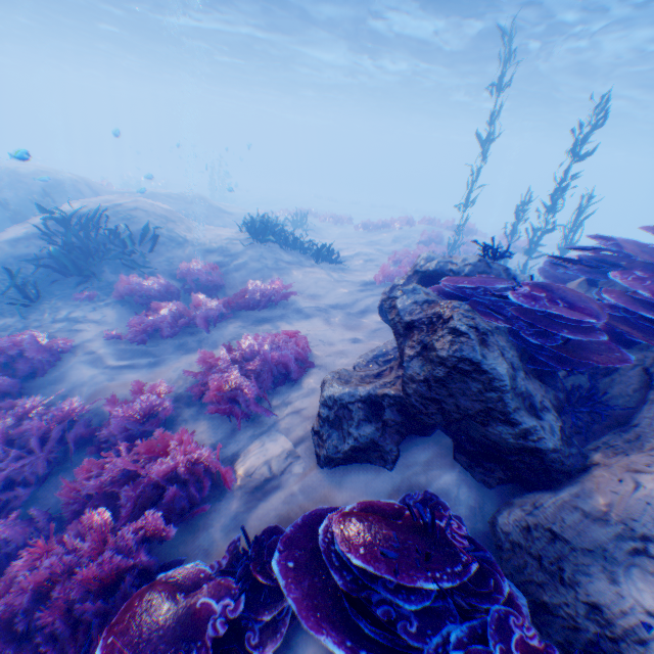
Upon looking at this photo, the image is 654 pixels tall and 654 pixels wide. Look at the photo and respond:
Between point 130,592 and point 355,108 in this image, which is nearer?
point 130,592

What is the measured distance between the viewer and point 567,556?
2648 mm

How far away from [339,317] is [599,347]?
18.1 feet

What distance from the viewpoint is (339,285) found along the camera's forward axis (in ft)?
33.1

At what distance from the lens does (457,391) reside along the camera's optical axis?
11.2 ft

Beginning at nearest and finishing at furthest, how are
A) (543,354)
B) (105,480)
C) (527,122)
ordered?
(543,354) → (105,480) → (527,122)

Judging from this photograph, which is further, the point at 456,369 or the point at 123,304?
the point at 123,304

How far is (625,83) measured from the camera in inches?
902

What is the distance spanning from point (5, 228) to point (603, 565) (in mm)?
19845

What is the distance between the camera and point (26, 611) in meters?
3.32

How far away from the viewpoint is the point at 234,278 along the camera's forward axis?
9.64 m

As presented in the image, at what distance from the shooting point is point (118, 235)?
8.98 m

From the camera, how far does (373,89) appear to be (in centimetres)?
3516

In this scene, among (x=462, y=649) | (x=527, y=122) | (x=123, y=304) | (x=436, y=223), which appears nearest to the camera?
(x=462, y=649)

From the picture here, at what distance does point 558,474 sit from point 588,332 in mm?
1582

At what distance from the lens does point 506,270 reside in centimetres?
578

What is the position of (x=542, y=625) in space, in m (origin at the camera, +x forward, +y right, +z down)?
(2.68, 1.76, 2.45)

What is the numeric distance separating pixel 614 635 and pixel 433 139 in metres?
88.0

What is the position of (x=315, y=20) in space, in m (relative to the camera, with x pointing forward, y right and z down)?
(19.89, -0.71, -18.62)

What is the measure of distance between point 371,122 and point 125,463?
7003cm

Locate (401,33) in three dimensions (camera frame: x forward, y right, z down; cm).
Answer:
(1991, 451, -1788)

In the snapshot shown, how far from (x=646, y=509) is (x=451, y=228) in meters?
20.3

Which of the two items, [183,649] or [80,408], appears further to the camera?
[80,408]
